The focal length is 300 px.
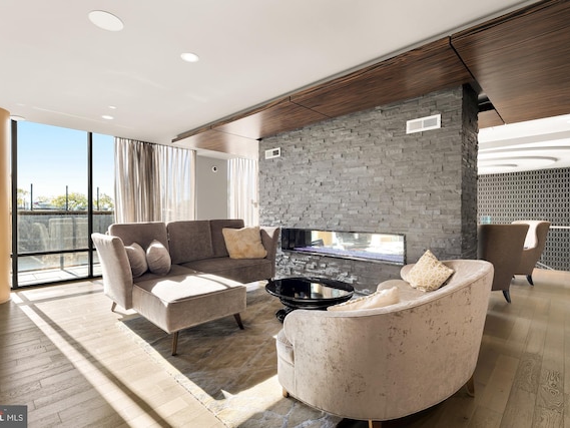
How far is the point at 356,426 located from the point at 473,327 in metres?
0.81

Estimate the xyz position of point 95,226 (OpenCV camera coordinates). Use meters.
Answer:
(-3.31, 0.21, 5.11)

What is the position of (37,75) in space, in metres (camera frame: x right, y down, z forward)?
(-2.43, -1.35, 2.86)

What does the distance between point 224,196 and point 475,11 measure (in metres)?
6.14

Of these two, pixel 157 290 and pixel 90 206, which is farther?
pixel 90 206

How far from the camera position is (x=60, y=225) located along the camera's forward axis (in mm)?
4758

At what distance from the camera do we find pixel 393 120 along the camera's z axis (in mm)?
3428

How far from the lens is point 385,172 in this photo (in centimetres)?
348

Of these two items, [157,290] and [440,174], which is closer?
[157,290]

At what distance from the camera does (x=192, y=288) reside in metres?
2.55

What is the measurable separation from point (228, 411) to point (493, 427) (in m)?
1.40

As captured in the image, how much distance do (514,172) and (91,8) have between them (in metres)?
10.7

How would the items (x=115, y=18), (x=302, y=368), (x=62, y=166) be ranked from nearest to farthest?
1. (x=302, y=368)
2. (x=115, y=18)
3. (x=62, y=166)

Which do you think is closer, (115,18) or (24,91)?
(115,18)

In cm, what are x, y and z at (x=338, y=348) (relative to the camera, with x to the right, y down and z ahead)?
(23, 59, 132)

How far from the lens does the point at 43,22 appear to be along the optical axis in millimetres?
2073

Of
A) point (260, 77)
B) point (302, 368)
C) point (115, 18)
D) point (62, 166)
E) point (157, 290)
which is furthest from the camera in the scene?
point (62, 166)

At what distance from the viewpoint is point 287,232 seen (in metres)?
4.64

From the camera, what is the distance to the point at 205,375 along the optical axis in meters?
2.03

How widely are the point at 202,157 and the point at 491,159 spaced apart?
6586 millimetres

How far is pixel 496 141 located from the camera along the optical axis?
5.28 metres

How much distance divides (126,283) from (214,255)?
1.57 m

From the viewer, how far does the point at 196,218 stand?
672 cm
